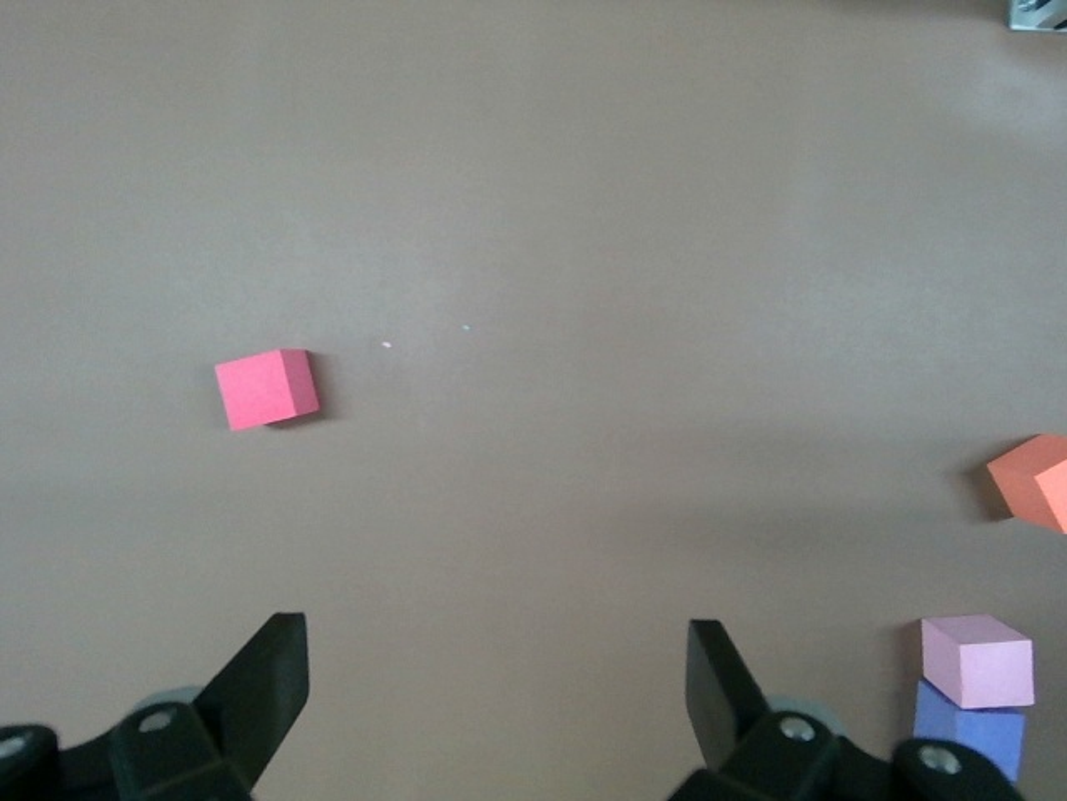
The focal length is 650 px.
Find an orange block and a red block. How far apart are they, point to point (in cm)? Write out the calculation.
Orange block: at (1034, 481), depth ≈ 54.9 cm
Red block: at (267, 387), depth ≈ 56.2 cm
Difference in the image plane ≈ 66.6 cm
Depth difference = 56.2 - 54.9 = 1.3 cm
Distance = sqrt(difference in the image plane^2 + depth difference^2) = sqrt(66.6^2 + 1.3^2) = 66.6 cm
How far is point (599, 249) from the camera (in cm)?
60.3
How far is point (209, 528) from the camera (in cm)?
62.9
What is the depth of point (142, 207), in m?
0.607
